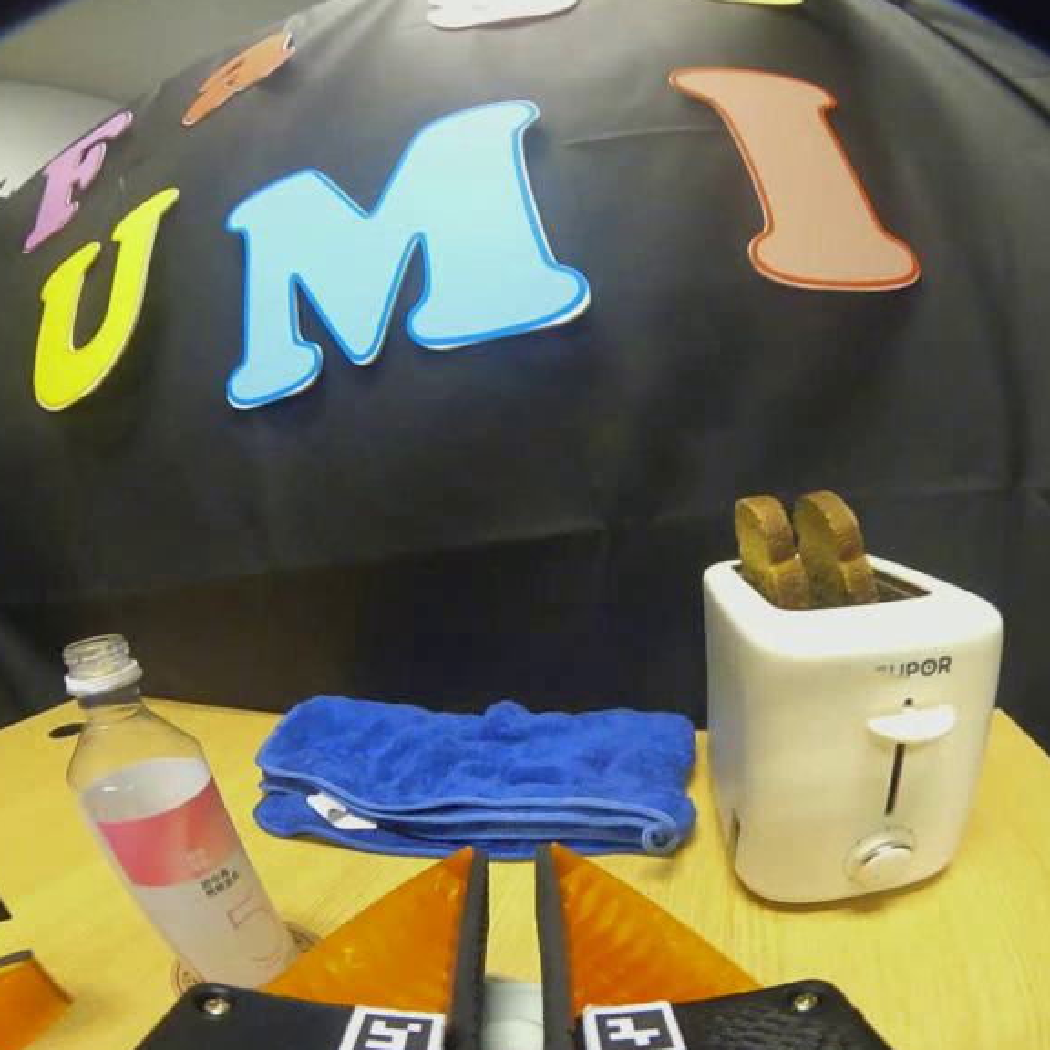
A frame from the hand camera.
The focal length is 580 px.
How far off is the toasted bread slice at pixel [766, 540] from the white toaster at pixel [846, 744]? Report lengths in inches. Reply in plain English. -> Taking depth into account, the white toaster at pixel [846, 744] and the toasted bread slice at pixel [766, 540] are 5.0 in apart.
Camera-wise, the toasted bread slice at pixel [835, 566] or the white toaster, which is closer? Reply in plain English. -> Of the toasted bread slice at pixel [835, 566] and the white toaster, the shallower in depth is the white toaster.
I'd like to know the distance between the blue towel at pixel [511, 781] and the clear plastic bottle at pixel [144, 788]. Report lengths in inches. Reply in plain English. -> The blue towel at pixel [511, 781] and the clear plastic bottle at pixel [144, 788] sit about 9.8 in from each other.
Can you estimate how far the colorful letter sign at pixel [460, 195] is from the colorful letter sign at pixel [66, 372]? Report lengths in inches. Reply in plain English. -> The distance from the colorful letter sign at pixel [66, 372] to the colorful letter sign at pixel [460, 195] is 21.0 in.
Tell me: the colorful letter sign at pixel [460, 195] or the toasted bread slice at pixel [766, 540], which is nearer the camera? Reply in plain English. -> Of the two, the colorful letter sign at pixel [460, 195] and the toasted bread slice at pixel [766, 540], the one nearest the camera is the toasted bread slice.
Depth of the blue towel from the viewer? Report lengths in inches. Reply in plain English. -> The blue towel sits 14.5 in from the camera.
